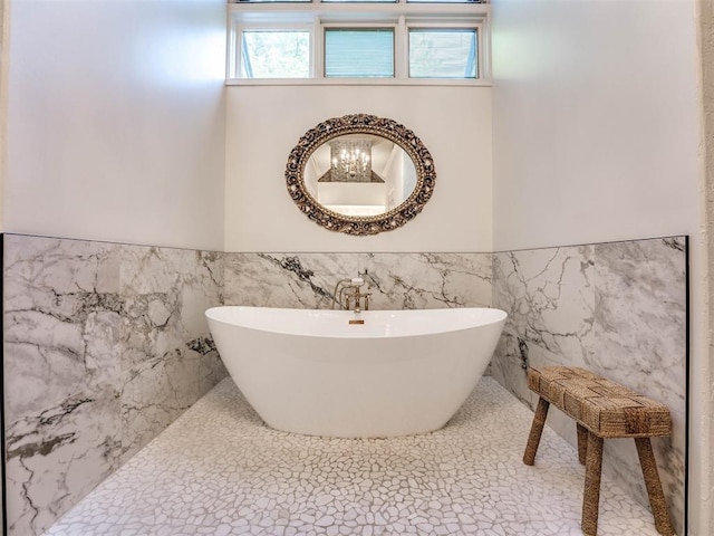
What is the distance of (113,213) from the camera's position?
1171 mm

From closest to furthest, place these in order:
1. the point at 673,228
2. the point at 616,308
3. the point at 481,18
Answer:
1. the point at 673,228
2. the point at 616,308
3. the point at 481,18

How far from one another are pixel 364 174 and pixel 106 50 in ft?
4.68

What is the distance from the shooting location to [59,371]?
37.0 inches

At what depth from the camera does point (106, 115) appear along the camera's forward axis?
113 cm

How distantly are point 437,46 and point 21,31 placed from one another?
91.9 inches

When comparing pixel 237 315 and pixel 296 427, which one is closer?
pixel 296 427

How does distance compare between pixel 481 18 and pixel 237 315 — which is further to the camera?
pixel 481 18

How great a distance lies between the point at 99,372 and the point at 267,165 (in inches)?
61.2

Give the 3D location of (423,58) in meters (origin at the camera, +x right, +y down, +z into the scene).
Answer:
(0.49, -1.54, 2.29)

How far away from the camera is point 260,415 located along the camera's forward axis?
4.81 feet

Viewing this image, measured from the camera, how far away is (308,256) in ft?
7.04

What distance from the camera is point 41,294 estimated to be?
0.89 meters

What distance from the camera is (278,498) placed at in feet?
3.35

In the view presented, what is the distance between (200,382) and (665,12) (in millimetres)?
2413

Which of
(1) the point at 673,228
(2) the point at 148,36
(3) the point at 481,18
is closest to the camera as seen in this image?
(1) the point at 673,228

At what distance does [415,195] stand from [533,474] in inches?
63.7

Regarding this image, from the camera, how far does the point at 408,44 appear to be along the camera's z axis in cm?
230

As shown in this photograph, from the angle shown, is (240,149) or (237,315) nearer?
(237,315)

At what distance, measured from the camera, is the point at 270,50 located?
2.32 m

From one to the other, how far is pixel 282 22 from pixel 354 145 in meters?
1.11

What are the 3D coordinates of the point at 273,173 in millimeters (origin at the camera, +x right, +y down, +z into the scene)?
(-580, -658, 2170)

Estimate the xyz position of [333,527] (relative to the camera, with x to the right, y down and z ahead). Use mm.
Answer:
(-71, 763, 915)
